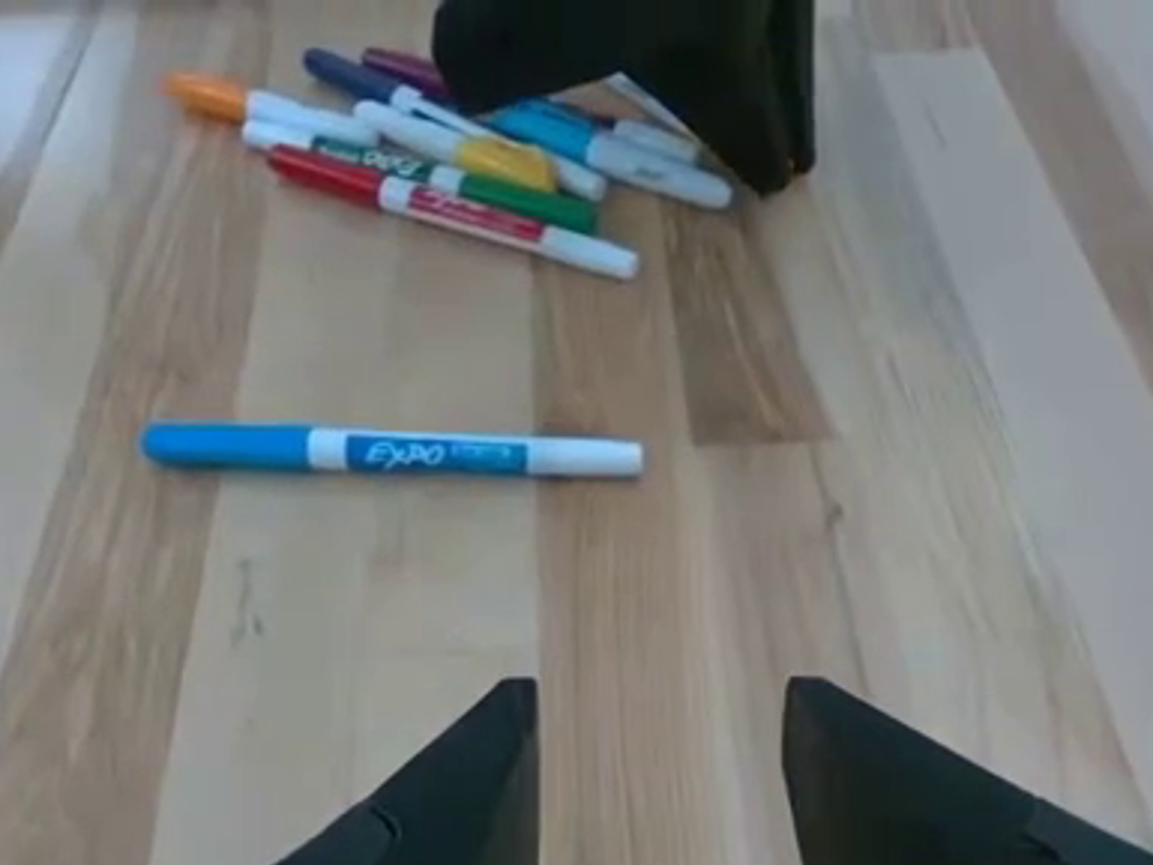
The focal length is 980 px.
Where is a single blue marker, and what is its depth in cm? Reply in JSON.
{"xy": [393, 453], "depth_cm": 26.0}
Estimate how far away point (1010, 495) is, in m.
0.256
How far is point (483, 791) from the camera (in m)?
0.077
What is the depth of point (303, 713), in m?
0.230
